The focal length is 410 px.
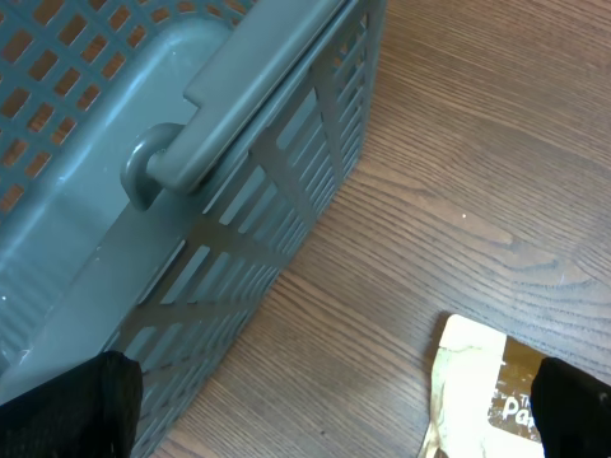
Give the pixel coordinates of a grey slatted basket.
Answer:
(115, 191)

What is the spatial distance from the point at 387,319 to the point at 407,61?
0.240m

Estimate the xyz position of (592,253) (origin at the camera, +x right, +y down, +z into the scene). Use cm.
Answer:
(23.4, 2.0, 32.1)

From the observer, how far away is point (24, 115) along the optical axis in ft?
1.128

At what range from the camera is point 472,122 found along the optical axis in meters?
0.362

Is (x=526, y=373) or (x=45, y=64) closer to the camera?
(x=526, y=373)

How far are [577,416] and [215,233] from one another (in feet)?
0.399

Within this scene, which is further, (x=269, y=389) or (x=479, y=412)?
(x=269, y=389)

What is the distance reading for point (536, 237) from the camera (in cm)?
33.3

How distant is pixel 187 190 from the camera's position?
0.089 m

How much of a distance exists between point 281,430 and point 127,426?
0.273 m

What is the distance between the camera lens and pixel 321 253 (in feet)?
1.196

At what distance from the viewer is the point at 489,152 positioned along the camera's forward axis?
35.4 centimetres

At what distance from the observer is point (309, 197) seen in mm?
264

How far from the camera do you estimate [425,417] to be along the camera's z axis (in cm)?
32.2

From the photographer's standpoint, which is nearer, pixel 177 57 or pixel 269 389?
pixel 269 389

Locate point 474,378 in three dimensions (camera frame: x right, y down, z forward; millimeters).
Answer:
(120, 107, 287)

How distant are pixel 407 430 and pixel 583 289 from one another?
181mm
